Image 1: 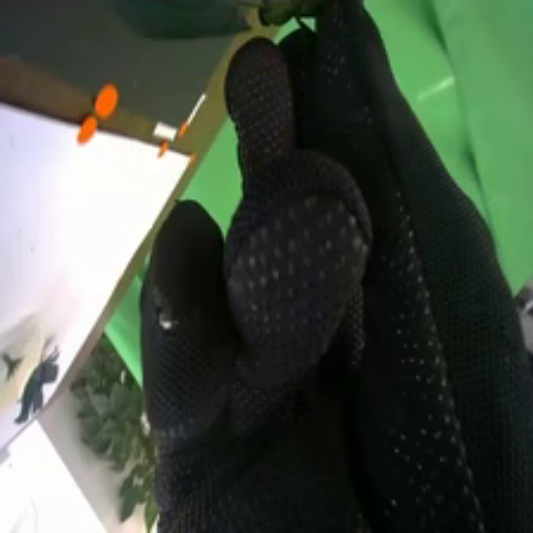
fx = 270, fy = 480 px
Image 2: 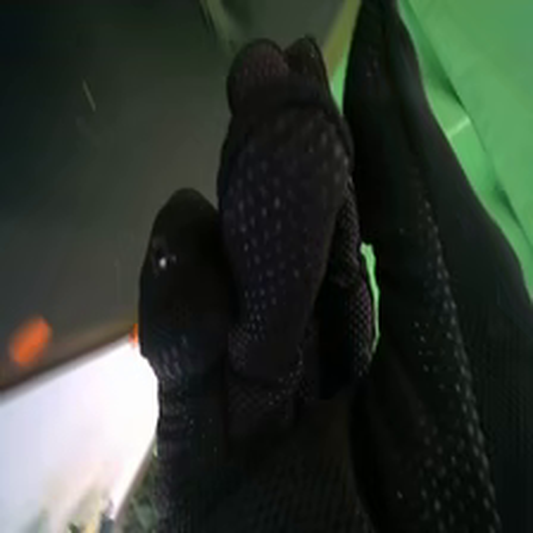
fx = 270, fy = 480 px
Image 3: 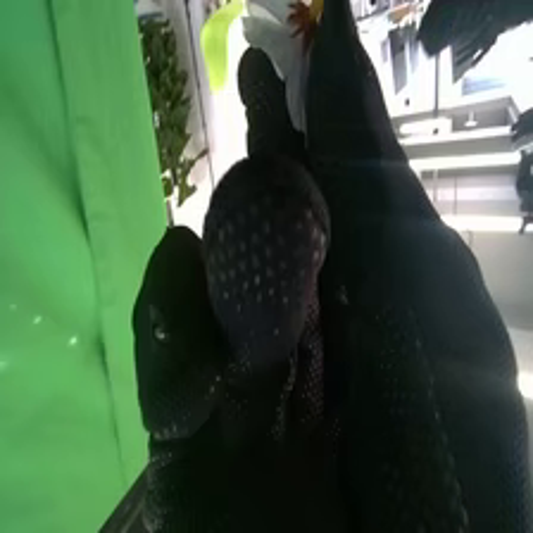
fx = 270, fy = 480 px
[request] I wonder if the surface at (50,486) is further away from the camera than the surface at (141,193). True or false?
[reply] false
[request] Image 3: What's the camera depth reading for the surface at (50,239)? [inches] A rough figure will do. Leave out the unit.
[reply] 35
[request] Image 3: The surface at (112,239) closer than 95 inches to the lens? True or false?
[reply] true
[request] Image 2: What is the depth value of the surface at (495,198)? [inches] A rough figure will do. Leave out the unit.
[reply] 38
